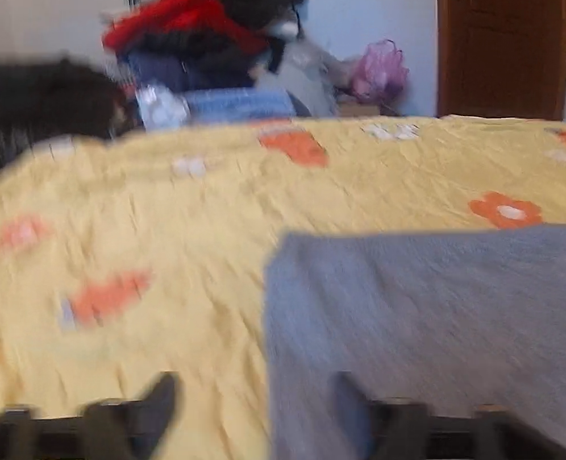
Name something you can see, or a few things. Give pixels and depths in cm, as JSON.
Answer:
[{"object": "brown door", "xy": [505, 8], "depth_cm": 203.3}, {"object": "grey knitted garment", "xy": [477, 322], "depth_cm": 28.5}, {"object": "yellow bedsheet", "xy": [158, 218], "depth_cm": 45.9}, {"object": "pink bag", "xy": [380, 70], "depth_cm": 202.0}]

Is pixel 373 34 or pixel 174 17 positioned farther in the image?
pixel 373 34

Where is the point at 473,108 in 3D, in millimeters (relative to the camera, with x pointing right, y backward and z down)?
(1153, -2337, -761)

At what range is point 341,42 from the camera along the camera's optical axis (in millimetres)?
2261

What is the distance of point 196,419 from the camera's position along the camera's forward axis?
23.2cm

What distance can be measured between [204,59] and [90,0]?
4.074ft

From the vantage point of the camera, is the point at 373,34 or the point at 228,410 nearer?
the point at 228,410

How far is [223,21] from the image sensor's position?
5.401ft

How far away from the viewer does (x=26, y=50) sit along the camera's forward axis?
89.88 inches

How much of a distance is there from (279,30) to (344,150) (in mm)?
1487

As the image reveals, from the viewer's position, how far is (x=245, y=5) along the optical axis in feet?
5.786

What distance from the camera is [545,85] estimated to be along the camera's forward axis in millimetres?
2221

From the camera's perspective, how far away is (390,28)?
86.54 inches

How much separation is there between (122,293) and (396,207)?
304 millimetres

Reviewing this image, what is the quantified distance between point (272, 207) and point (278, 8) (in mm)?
1756

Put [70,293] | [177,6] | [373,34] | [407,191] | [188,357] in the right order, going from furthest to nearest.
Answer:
[373,34], [177,6], [407,191], [70,293], [188,357]

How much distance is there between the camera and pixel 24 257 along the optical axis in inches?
15.81

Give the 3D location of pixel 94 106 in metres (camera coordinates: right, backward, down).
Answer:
(-0.385, -0.798, -0.267)
